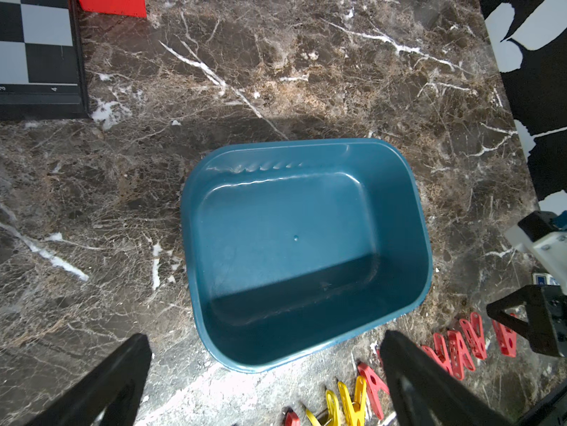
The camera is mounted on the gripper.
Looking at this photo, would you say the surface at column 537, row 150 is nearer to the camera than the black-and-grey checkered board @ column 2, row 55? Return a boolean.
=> False
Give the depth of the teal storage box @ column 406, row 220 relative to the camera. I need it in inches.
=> 11.1 inches
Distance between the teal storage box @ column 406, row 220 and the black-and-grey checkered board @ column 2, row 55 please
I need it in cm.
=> 39.1 centimetres
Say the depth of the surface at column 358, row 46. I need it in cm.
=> 36.5 centimetres
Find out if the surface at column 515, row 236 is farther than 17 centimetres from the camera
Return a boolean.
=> True
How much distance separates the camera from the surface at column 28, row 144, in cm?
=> 18.2 centimetres
